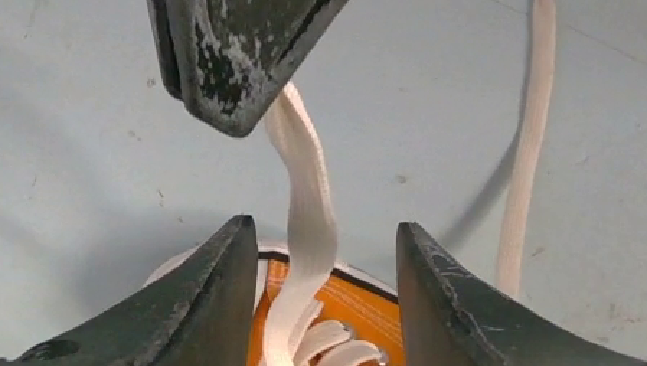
Estimate the distance from the camera to pixel (79,160). Measure in m.
=> approx. 0.31 meters
How far does pixel (164,232) sit from pixel (372,62) in m?
=> approx. 0.14 meters
depth from camera for pixel (358,248)
Measure in m.
=> approx. 0.31 meters
Let me know the depth of pixel (164,232). Measure in m.
=> approx. 0.30 meters
depth from camera for pixel (98,265)
Measure in m.
=> approx. 0.30 meters
